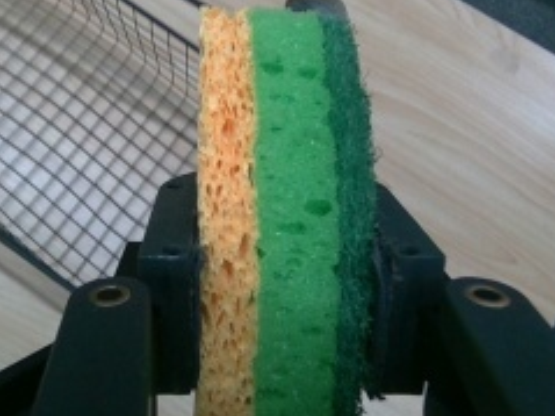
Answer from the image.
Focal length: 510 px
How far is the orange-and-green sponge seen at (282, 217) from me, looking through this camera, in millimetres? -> 76
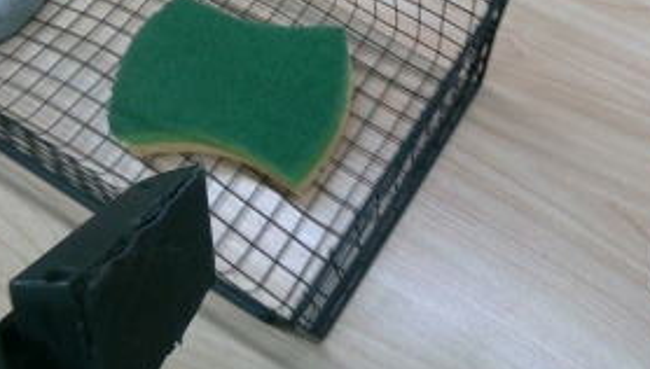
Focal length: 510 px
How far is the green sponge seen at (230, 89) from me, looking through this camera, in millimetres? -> 224
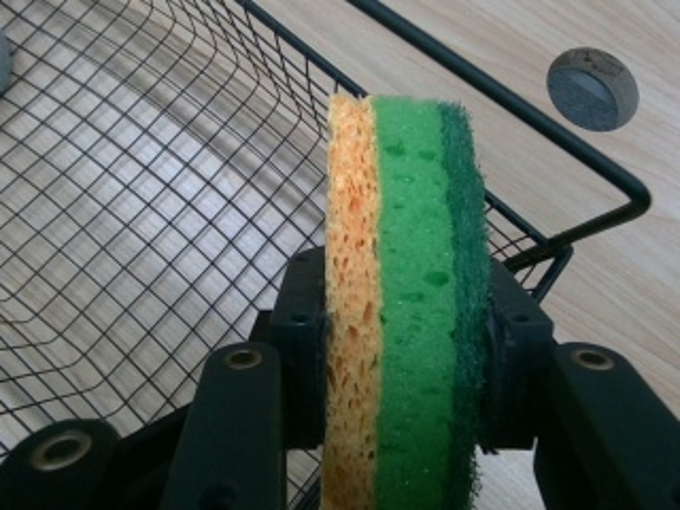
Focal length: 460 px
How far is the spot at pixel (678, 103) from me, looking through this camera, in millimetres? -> 236
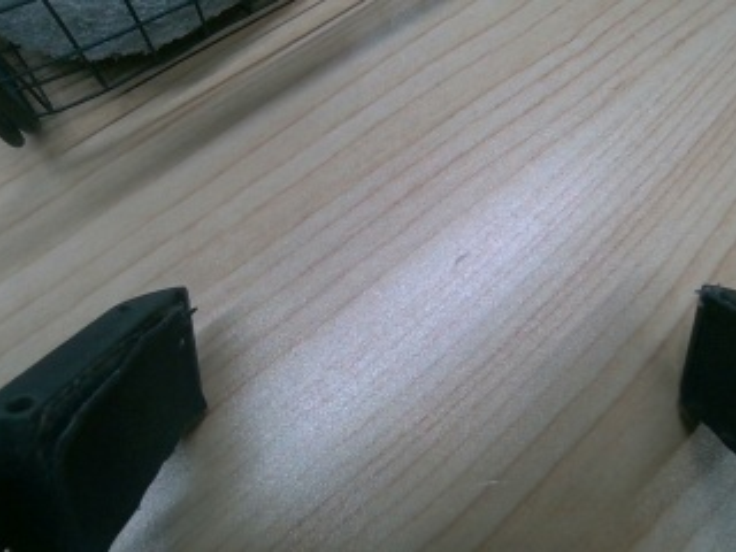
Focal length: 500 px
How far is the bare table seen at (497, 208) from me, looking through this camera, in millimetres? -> 111
